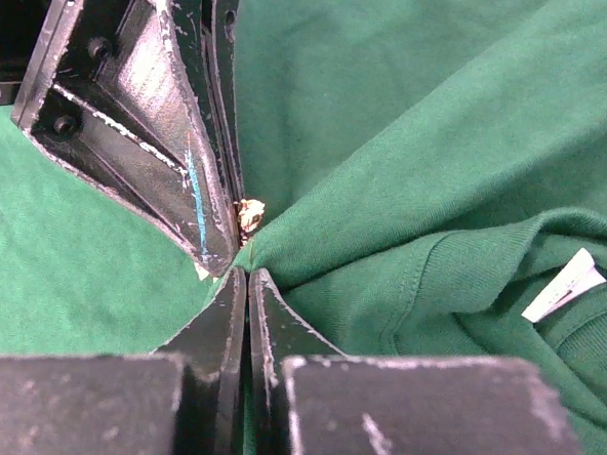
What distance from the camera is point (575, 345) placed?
169mm

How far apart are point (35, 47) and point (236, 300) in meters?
0.095

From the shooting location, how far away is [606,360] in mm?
165

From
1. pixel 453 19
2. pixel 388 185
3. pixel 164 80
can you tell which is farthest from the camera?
pixel 453 19

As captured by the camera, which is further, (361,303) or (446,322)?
(446,322)

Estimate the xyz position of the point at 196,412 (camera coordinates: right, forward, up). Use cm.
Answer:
(-1.0, 4.0, -1.7)

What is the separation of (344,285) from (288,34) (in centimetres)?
14.8

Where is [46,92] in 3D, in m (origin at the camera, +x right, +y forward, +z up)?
(-0.078, 0.125, 0.041)

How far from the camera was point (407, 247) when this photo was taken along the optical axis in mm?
152

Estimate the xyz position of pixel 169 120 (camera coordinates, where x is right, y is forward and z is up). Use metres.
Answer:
(-0.042, 0.135, 0.034)

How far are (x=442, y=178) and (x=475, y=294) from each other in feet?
0.133

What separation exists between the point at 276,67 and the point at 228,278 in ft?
0.460

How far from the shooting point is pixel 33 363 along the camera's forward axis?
32mm

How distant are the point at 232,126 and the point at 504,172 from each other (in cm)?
9.6

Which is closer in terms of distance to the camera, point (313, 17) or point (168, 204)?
point (168, 204)

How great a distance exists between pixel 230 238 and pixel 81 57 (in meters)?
0.072

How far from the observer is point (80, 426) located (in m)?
0.029

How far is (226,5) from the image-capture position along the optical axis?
13.5 centimetres

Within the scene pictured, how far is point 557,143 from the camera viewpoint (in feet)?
0.544

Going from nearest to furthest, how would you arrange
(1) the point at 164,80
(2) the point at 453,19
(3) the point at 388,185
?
(1) the point at 164,80, (3) the point at 388,185, (2) the point at 453,19

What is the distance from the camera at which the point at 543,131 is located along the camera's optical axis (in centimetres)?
16.7

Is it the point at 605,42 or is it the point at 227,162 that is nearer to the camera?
the point at 227,162

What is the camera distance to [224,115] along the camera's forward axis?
14.1 cm
